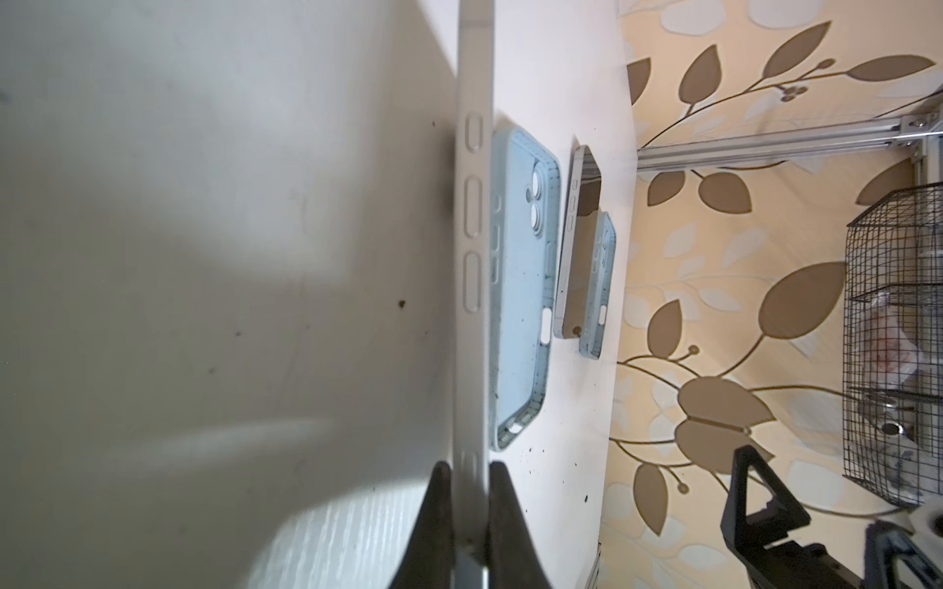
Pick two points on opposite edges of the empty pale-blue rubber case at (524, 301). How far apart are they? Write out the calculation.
Physical span ≈ 16.0 cm
Edge pixels: (523, 430), (526, 131)
Apparent span = √((526 - 523)² + (430 - 131)²) = 299 px
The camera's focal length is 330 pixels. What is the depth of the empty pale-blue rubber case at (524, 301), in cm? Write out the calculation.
Depth = focal length · physical span / apparent span = 330 · 16.0 / 299 = 17.7 cm
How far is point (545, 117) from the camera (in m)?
0.208
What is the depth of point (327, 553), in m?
0.091
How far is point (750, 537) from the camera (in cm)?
28.1
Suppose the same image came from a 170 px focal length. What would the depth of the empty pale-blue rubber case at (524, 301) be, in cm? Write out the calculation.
Depth = focal length · physical span / apparent span = 170 · 16.0 / 299 = 9.1 cm
